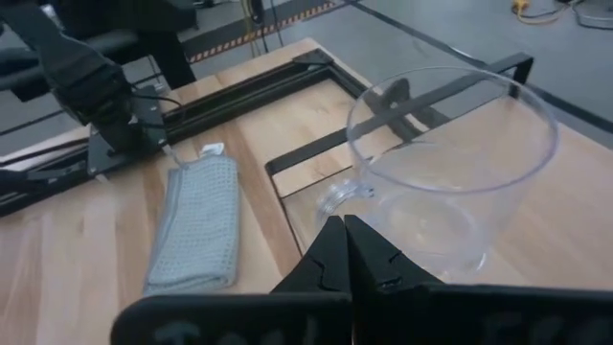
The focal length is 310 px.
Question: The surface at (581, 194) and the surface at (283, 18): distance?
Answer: 3288 millimeters

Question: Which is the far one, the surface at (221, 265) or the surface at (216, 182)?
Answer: the surface at (216, 182)

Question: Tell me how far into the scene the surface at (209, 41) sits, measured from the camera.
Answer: 2955 millimeters

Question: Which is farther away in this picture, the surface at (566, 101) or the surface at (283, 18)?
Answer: the surface at (283, 18)

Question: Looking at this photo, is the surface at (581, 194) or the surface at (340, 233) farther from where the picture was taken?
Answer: the surface at (581, 194)

